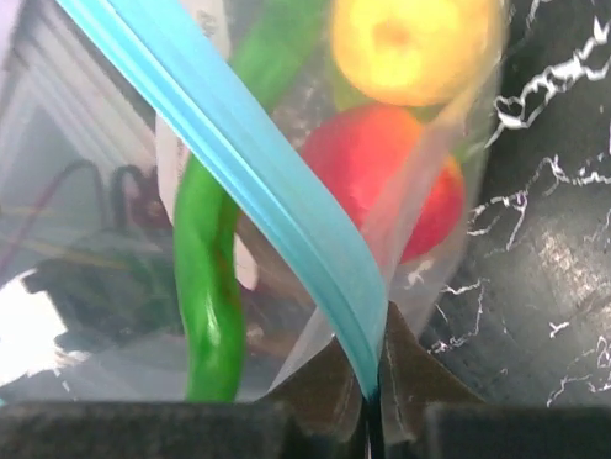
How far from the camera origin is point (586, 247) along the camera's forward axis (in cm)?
31.8

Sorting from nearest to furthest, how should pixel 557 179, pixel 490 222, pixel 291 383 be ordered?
1. pixel 291 383
2. pixel 557 179
3. pixel 490 222

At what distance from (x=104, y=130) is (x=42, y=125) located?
0.101 meters

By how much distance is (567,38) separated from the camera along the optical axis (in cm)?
30.4

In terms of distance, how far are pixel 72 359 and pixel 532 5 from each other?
0.377 metres

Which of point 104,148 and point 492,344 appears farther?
point 104,148

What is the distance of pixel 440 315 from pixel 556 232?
105 millimetres

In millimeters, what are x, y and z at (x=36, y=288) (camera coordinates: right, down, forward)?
(-178, 40, 383)

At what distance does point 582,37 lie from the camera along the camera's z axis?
299 mm

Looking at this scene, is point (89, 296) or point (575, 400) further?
point (89, 296)

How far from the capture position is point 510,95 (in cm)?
32.8

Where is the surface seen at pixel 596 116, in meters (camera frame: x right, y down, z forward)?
(0.175, -0.068, 0.301)

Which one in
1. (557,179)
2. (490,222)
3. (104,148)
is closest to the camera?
(557,179)

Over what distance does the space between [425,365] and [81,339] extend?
0.340m

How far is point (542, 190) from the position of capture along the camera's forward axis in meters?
0.327

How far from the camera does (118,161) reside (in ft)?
1.805

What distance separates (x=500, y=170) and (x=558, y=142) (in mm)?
41

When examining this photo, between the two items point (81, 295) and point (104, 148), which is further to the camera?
point (104, 148)

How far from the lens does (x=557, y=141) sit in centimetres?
31.7

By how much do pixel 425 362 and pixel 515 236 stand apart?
27.5cm

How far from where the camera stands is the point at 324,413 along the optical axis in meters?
0.074

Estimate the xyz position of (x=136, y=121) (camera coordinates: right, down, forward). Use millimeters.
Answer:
(-157, -101, 530)

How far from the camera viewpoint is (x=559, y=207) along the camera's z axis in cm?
32.3
